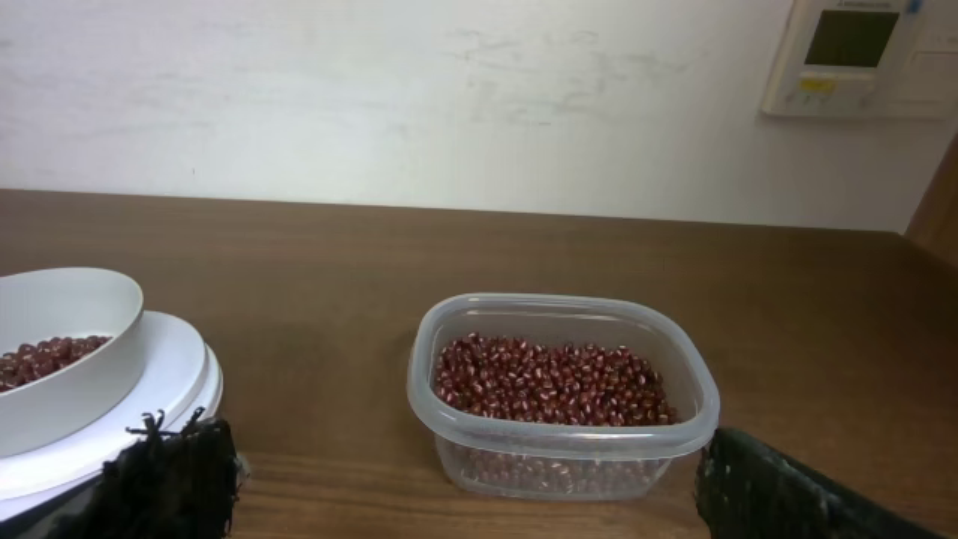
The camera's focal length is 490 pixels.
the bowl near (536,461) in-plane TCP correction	3.0 cm to the right, 11.4 cm down
